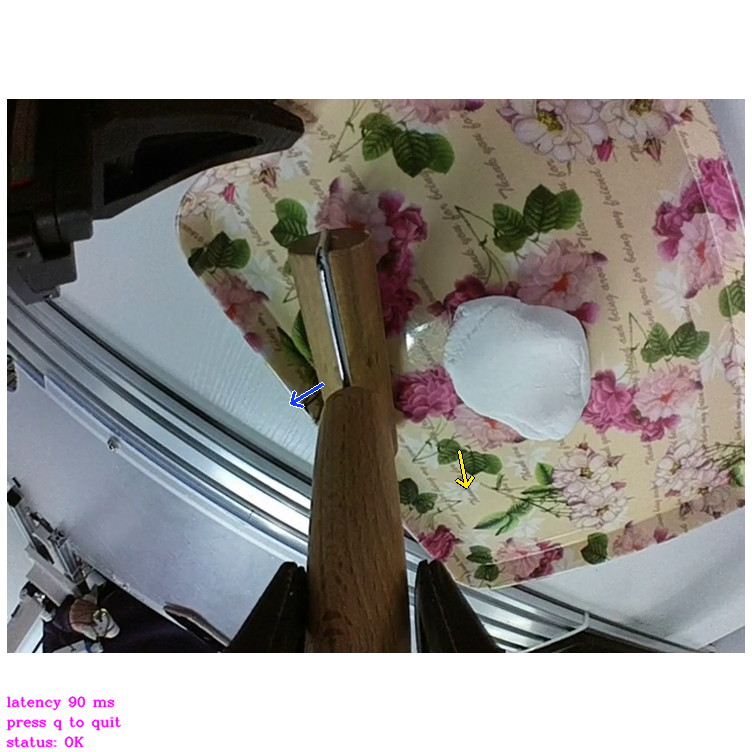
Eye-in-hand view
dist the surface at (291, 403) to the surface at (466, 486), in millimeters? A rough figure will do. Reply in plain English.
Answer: The vector from the surface at (291, 403) to the surface at (466, 486) has a length of 108 mm.
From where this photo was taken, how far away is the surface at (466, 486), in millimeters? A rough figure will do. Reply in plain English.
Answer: Measured from the camera, the surface at (466, 486) is 213 mm away.
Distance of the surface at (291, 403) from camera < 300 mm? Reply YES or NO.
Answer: YES.
